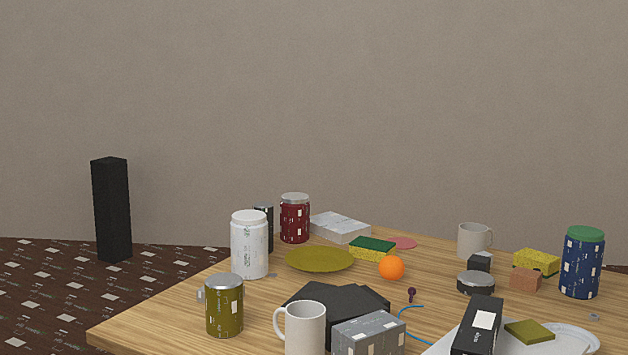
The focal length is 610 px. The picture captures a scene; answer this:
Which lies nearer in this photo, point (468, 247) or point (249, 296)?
point (249, 296)

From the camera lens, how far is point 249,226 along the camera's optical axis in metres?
1.403

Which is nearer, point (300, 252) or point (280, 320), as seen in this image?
point (280, 320)

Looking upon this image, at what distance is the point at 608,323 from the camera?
1.261 metres

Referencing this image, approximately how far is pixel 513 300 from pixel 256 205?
659 millimetres

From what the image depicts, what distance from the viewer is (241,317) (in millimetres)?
1190

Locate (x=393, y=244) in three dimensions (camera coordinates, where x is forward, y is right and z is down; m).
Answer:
(1.581, 0.207, 0.174)

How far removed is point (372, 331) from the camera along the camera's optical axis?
1.071 meters

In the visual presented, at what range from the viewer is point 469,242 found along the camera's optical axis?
1569 millimetres

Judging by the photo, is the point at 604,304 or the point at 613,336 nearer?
the point at 613,336

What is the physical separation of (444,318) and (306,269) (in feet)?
1.192

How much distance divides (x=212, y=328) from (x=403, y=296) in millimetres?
443

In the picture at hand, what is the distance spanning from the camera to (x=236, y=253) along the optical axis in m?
1.424

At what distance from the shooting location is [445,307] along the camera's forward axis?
1.322 metres

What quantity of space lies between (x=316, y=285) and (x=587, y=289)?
60.7 centimetres

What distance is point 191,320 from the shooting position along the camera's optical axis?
1.249 meters

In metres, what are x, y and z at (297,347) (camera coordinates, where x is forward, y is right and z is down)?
(1.078, -0.029, 0.300)
